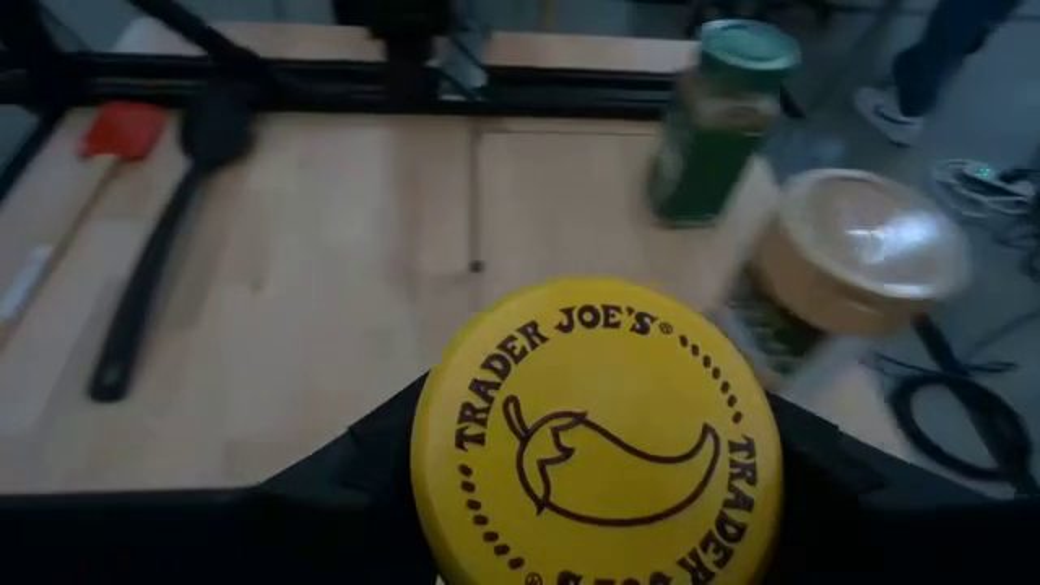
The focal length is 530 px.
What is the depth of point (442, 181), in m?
0.541
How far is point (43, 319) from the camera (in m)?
0.413
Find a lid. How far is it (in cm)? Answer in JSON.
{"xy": [868, 229], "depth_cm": 17.2}
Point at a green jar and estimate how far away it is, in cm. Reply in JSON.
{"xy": [723, 108], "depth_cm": 26.1}
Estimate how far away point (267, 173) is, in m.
0.528
